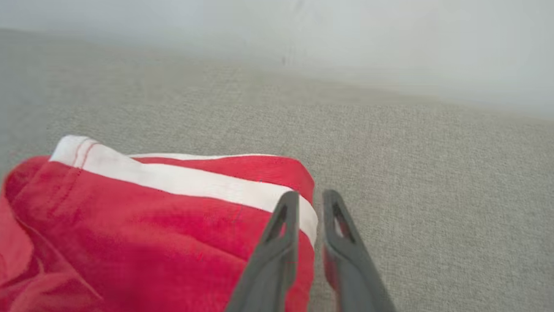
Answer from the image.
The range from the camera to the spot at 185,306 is 5.3 inches.
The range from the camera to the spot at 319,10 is 16.8 inches.
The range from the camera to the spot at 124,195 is 6.7 inches.
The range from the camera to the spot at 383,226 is 7.6 inches.
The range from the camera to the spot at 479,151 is 9.2 inches.
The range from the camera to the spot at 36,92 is 12.5 inches.
